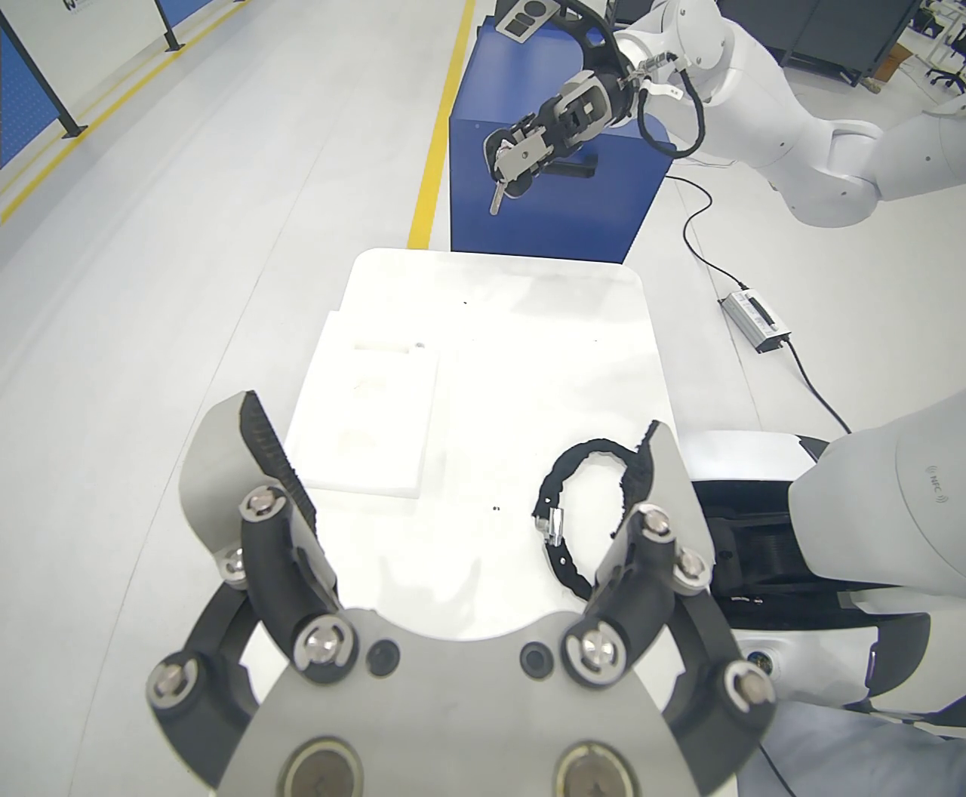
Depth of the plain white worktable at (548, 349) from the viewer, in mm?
653 millimetres
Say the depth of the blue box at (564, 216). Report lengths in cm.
73.8 centimetres
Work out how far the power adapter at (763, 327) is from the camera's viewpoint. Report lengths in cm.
140.7 centimetres
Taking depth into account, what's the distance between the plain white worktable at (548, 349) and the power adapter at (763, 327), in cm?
132.2 centimetres
